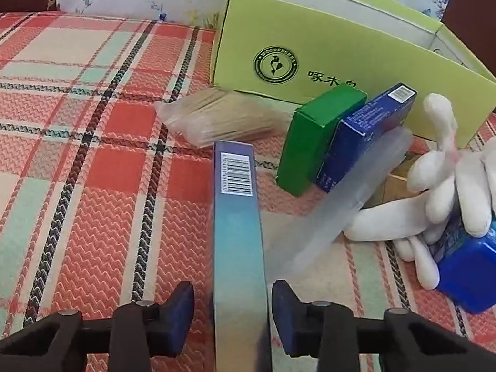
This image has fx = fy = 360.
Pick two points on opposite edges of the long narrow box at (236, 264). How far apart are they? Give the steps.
Actual span ≈ 2.1 cm
Edges: (213, 265), (263, 263)
Span in the image = √((263 - 213)² + (265 - 263)²) = 50 px
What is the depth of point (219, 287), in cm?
13.4
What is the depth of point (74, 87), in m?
0.250
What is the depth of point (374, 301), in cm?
18.9
